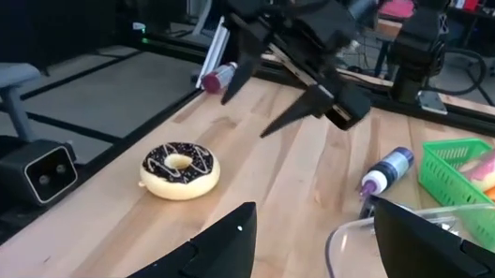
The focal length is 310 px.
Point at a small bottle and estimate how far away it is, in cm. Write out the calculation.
Location: (384, 173)
Edge pixels: (378, 162), (394, 183)
Size in pixels = √((394 - 378)² + (183 - 162)²) = 26 px
Real size ≈ 3.3 cm
Distance from the camera = focal length × real size / size in pixels = 310 × 3.3 / 26 = 39.3 cm
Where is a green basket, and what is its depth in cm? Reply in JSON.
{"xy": [449, 182], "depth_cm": 36.1}
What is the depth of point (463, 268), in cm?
6.1
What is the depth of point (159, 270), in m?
0.061
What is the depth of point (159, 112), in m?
0.464
